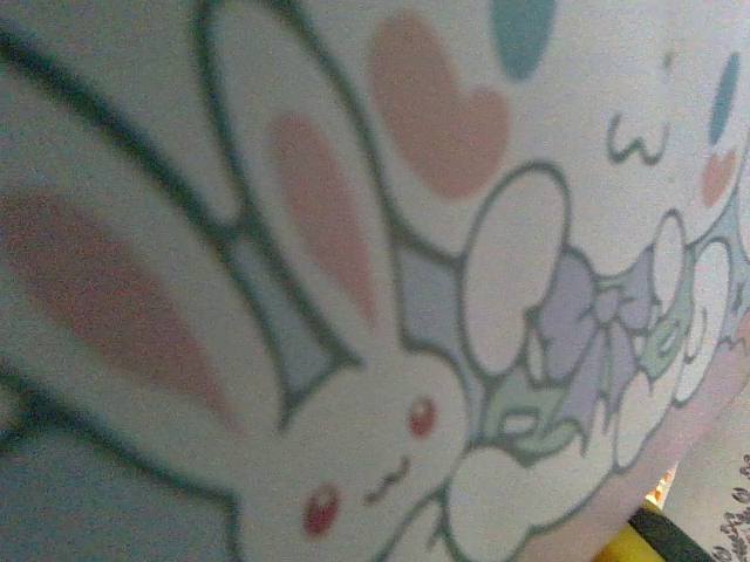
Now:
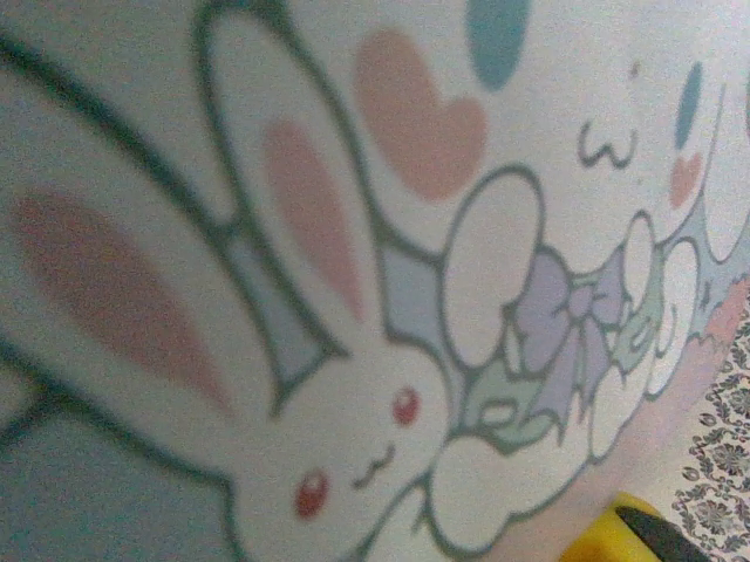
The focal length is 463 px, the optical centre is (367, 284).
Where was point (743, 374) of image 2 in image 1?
out of view
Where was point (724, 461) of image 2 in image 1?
out of view
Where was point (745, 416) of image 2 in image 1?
out of view
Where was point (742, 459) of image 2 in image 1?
out of view
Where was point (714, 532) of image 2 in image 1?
out of view
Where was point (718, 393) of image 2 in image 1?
out of view
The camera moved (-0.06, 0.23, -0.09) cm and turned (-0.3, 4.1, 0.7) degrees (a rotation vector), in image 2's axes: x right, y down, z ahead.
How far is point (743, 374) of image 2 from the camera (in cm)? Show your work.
Match in image 1: out of view, so can't triangulate
Depth by eye ≈ 47.1 cm
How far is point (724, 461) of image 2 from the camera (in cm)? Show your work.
Match in image 1: out of view, so can't triangulate
Depth by eye ≈ 45.9 cm
